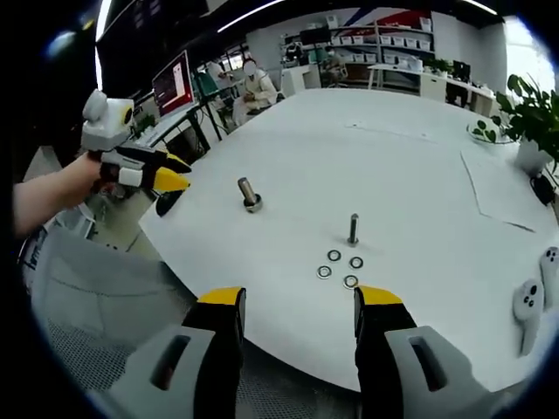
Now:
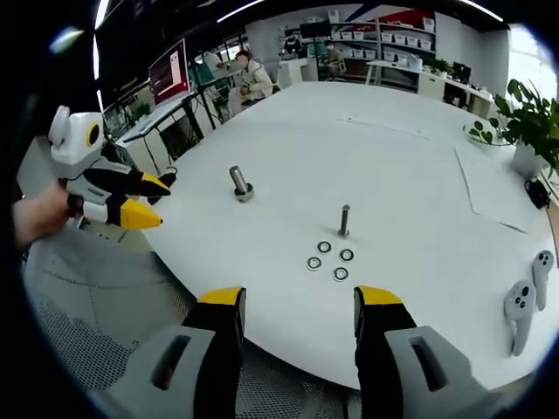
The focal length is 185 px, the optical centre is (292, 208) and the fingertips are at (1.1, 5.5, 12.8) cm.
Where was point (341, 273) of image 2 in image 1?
[351, 280]
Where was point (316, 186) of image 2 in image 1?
[324, 195]
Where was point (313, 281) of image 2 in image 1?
[323, 289]
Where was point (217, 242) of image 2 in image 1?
[227, 252]
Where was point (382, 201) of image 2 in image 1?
[389, 207]
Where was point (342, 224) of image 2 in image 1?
[351, 233]
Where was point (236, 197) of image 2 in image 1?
[245, 208]
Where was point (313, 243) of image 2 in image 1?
[322, 252]
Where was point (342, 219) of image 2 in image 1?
[351, 228]
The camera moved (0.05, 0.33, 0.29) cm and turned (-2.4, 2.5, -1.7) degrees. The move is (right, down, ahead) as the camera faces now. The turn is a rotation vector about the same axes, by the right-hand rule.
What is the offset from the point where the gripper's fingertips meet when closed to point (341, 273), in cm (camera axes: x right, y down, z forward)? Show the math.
Same point in image 1: (351, 280)
Lens distortion: small
Without the rotation = (351, 280) rotated by (2.4, -2.5, 1.7) degrees = (339, 272)
Shift in x = 339 - 341 = -2 px, too small to triangulate
Depth ≈ 22.2 cm
Right of the camera ≈ 6.4 cm
Down from the camera ≈ 8.4 cm
Offset = (right, down, depth) - fingertips = (6.4, 8.4, 22.2) - (1.1, 5.5, 12.8) = (5.3, 2.9, 9.4) cm
Would closing now pinch that exact spot? no
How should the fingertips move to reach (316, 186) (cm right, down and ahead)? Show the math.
Same point in image 1: (324, 195)
Lens distortion: small
Without the rotation = (324, 195) rotated by (2.4, -2.5, 1.7) degrees = (316, 188)
Shift in y = 188 - 186 = 2 px, too small to triangulate
Depth ≈ 33.3 cm
Right of the camera ≈ 4.5 cm
Down from the camera ≈ -3.9 cm
Offset = (right, down, depth) - fingertips = (4.5, -3.9, 33.3) - (1.1, 5.5, 12.8) = (3.4, -9.4, 20.5) cm
Would closing now pinch that exact spot? no
